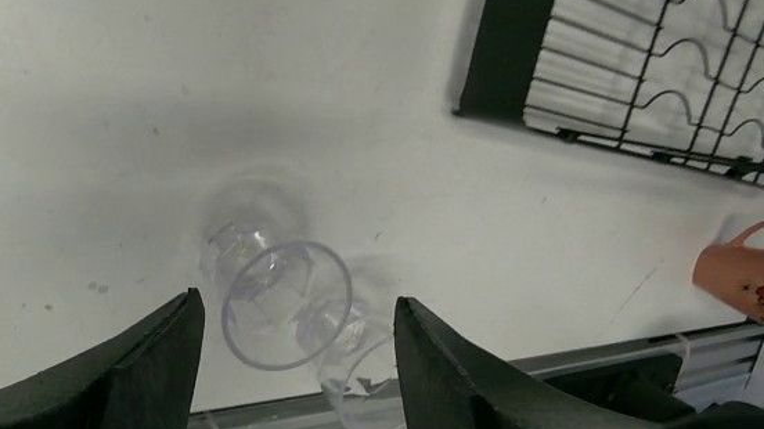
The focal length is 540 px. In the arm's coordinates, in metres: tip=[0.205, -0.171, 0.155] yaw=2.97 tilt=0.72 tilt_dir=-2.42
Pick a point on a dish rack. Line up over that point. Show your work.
Dish rack: at (620, 32)
Going straight down, the gripper lands at: (167, 187)
Gap right in the picture: about 0.300 m
Gap up in the picture: about 0.078 m
Picture right, in the arm's axes = (cos(yaw), sin(yaw)) = (cos(2.97), sin(2.97)) = (-0.985, 0.171)
Picture up, in the arm's axes = (-sin(yaw), cos(yaw)) = (-0.171, -0.985)
Move = gap right * picture right + gap up * picture up = 0.300 * (-0.985, 0.171) + 0.078 * (-0.171, -0.985) = (-0.309, -0.026) m
Target = tip + move = (0.205, -0.171) + (-0.309, -0.026) = (-0.104, -0.197) m
Length of the move = sqrt((-0.309)^2 + (-0.026)^2) = 0.310 m
Already lined up (within 0.02 m)? 0.310 >= 0.02, so no
